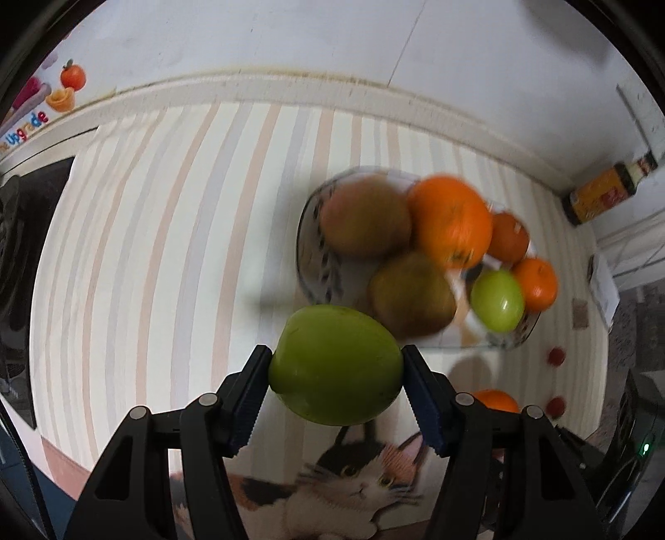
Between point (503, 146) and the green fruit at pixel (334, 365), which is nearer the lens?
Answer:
The green fruit at pixel (334, 365).
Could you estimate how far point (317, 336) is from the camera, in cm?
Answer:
9.2 centimeters.
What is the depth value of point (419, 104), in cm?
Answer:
24.1 centimeters.
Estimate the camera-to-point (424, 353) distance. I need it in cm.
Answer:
21.6 centimeters.
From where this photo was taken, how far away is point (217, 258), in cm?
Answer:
20.3 centimeters.
